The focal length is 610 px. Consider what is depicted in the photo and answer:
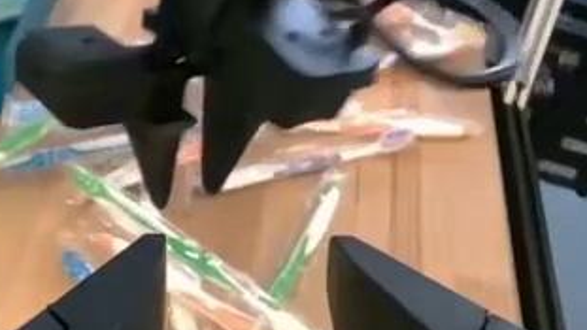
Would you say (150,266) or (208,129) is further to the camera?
(208,129)

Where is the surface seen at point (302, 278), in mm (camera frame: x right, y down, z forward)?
(4, 73, 405)

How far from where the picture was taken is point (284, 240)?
1.376ft

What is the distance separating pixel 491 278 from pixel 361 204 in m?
0.102

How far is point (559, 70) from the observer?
681mm

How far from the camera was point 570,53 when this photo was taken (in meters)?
0.665

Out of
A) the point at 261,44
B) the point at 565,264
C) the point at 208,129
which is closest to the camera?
the point at 261,44

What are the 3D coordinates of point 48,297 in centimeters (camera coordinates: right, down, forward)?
(-14.5, 7.8, 34.2)

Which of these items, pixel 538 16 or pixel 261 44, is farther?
pixel 538 16

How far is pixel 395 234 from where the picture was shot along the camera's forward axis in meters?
0.453

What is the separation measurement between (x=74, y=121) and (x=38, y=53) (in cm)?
3.6

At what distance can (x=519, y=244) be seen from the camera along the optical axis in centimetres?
48.8

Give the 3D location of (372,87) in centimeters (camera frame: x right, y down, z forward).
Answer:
(6.4, -6.6, 53.7)

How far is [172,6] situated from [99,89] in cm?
5.9

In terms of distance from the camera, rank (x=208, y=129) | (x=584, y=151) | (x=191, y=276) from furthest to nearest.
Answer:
1. (x=584, y=151)
2. (x=191, y=276)
3. (x=208, y=129)

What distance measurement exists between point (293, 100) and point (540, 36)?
38.8 centimetres

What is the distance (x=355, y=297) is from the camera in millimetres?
93

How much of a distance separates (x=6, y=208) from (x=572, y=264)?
5.000 ft

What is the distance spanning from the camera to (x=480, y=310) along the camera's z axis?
3.20 inches

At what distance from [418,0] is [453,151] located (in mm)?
166

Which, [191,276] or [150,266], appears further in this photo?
[191,276]

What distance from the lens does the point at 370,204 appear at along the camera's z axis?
1.517ft

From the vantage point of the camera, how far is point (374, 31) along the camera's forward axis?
1.875 feet
